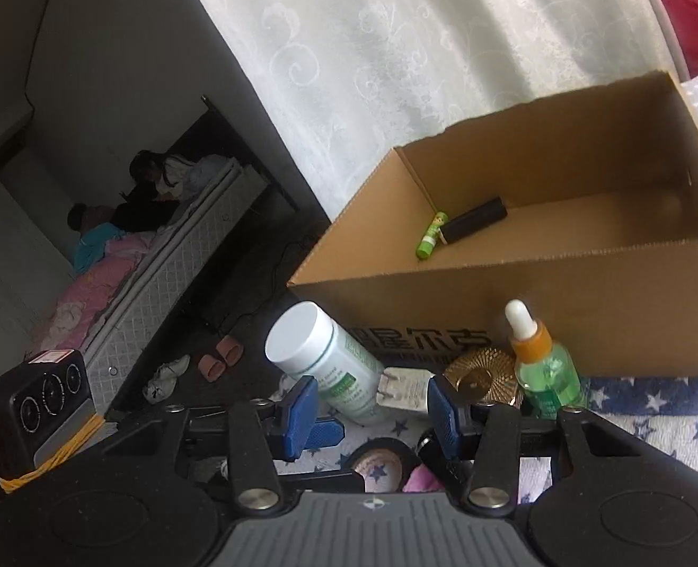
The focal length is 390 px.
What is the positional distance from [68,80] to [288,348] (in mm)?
3567

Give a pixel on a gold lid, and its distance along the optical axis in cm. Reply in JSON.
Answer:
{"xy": [481, 374], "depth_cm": 22.5}

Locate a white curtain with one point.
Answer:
[431, 35]

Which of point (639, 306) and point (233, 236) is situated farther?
point (233, 236)

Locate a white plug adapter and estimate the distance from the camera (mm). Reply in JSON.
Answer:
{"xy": [403, 390], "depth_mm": 255}

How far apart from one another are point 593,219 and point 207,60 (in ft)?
7.567

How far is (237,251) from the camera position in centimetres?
232.1

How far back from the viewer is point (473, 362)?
0.236 metres

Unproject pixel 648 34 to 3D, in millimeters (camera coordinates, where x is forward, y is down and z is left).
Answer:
(676, -690, -796)

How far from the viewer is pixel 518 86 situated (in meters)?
0.865

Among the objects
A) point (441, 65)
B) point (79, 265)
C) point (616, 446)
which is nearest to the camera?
point (616, 446)

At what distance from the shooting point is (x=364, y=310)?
0.287 m

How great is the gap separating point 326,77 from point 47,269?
12.666 ft

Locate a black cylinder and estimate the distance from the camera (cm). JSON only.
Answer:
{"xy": [475, 220], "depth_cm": 40.3}

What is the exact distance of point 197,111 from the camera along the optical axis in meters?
2.232

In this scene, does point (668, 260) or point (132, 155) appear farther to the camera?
point (132, 155)

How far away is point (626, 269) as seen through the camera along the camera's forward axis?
0.473 feet

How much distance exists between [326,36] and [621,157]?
48.7 centimetres

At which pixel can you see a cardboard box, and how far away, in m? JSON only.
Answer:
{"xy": [588, 310], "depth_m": 0.176}

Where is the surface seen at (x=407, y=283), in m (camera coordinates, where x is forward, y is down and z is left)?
(0.235, 0.000, -0.035)

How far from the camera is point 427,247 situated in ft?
1.394

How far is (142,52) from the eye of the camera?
2.010m

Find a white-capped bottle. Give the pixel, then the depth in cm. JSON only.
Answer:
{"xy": [323, 359], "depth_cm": 26.2}
